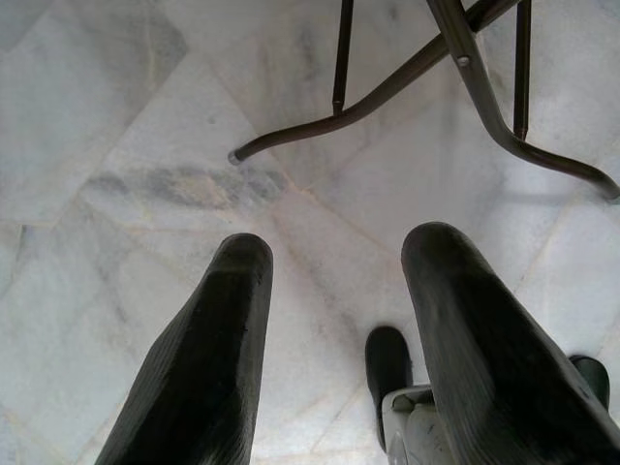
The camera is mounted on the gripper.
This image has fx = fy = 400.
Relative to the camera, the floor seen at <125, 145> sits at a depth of 0.742 m.
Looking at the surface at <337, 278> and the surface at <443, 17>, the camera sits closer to the surface at <443, 17>.
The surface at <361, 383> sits 0.632 m from the camera.
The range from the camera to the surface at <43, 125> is 0.790 m.
